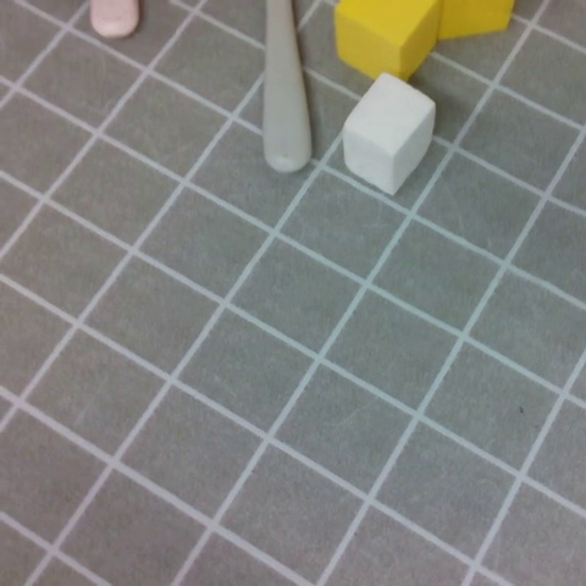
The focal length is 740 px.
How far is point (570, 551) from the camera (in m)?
0.293
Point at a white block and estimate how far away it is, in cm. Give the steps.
Location: (388, 128)
Endpoints: (359, 176), (417, 90)
Apparent size = sqrt((417 - 359)^2 + (176 - 90)^2) = 104 px
Actual size ≈ 4.6 cm
Depth = focal length * actual size / apparent size = 740 * 4.6 / 104 = 32.7 cm
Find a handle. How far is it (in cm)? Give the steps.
Location: (286, 115)
Endpoints: (264, 86), (303, 86)
Apparent size = 303 - 264 = 39 px
Actual size ≈ 1.8 cm
Depth = focal length * actual size / apparent size = 740 * 1.8 / 39 = 34.2 cm
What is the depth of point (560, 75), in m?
0.355
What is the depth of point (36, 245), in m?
0.327
